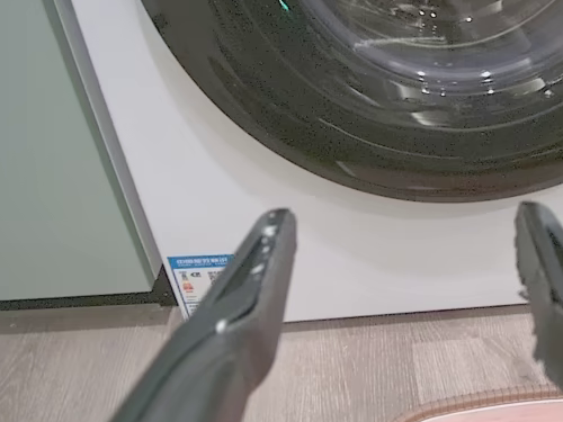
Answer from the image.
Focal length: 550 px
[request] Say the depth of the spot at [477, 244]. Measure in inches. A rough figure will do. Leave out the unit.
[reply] 22
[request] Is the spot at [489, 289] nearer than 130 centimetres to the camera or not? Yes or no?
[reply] Yes
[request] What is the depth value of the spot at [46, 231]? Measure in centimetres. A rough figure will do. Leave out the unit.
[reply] 61
